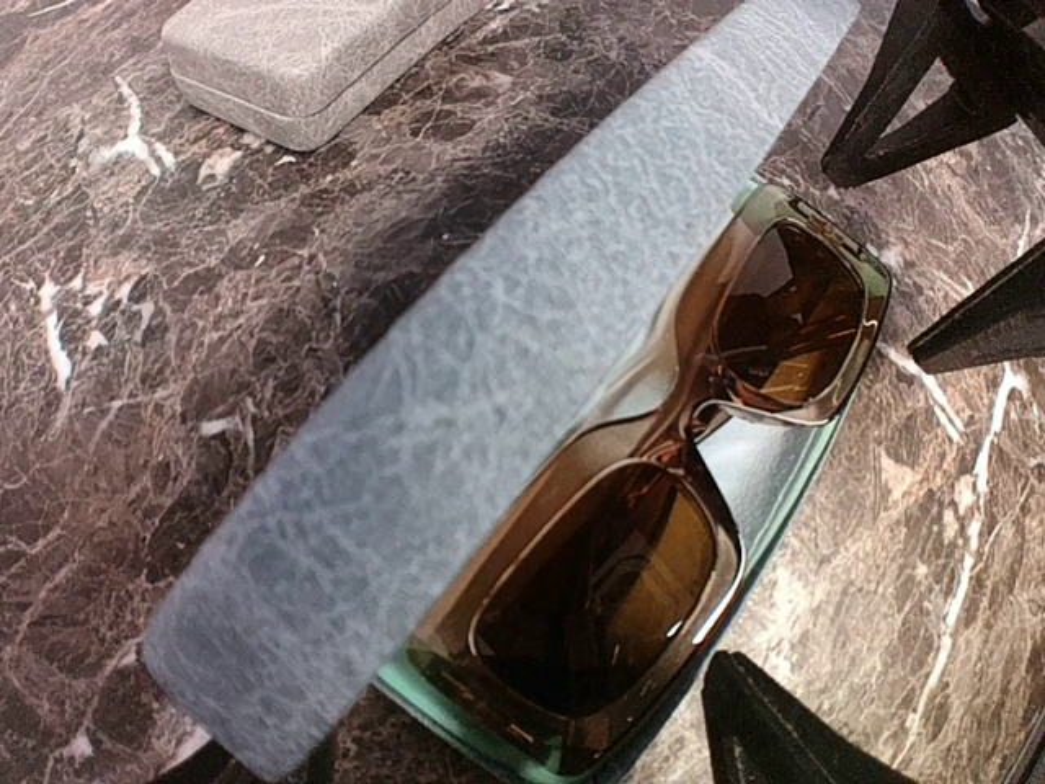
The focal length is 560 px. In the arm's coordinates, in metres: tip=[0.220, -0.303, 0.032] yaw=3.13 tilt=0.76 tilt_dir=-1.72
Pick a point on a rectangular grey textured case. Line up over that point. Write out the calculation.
Rectangular grey textured case: at (302, 595)
Spot straight below the gripper: (521, 691)
Gap right in the picture ≈ -0.024 m
Gap up in the picture ≈ 0.020 m
Picture right, in the arm's axes = (cos(yaw), sin(yaw)) = (cos(3.13), sin(3.13)) = (-1.000, 0.012)
Picture up, in the arm's axes = (-sin(yaw), cos(yaw)) = (-0.012, -1.000)
Move = gap right * picture right + gap up * picture up = -0.024 * (-1.000, 0.012) + 0.020 * (-0.012, -1.000) = (0.024, -0.020) m
Goal = tip + move = (0.220, -0.303) + (0.024, -0.020) = (0.244, -0.323) m
Distance to move = sqrt(0.024^2 + (-0.020)^2) = 0.031 m
Lined up already (within 0.02 m)? 0.031 >= 0.02, so no
